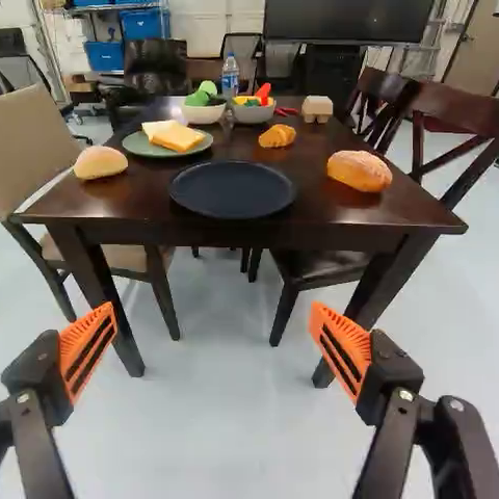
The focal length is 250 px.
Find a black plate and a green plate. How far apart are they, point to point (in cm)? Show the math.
Black plate: pixel (219, 189), depth ≈ 48.6 cm
Green plate: pixel (136, 142), depth ≈ 65.0 cm
Gap in the image plane ≈ 27.4 cm
Depth gap = 65.0 - 48.6 = 16.4 cm
Straight-line distance = sqrt(gap in the image plane^2 + depth gap^2) = sqrt(27.4^2 + 16.4^2) = 31.9 cm
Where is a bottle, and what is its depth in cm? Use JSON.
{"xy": [231, 70], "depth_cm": 80.6}
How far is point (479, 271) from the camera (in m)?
1.263
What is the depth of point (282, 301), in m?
0.818
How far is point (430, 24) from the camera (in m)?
3.121
